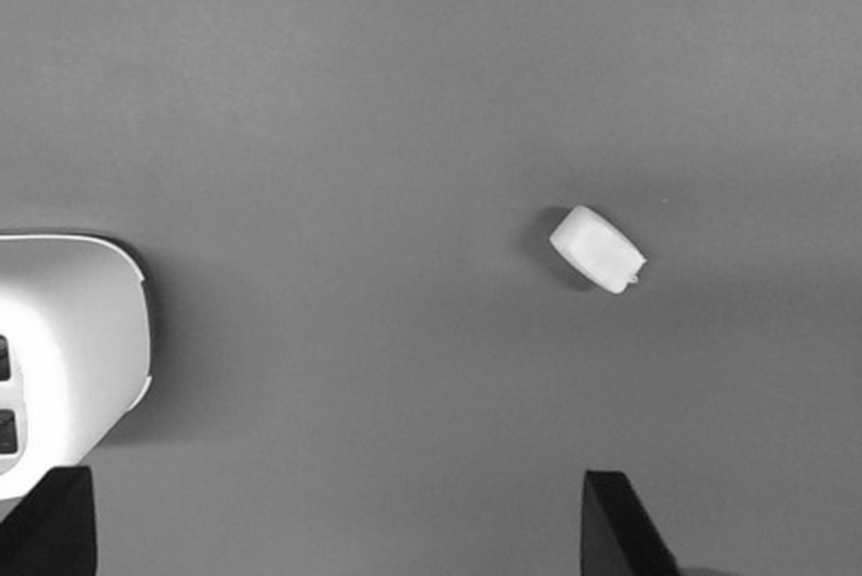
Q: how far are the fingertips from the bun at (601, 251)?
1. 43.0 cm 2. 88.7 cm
1.
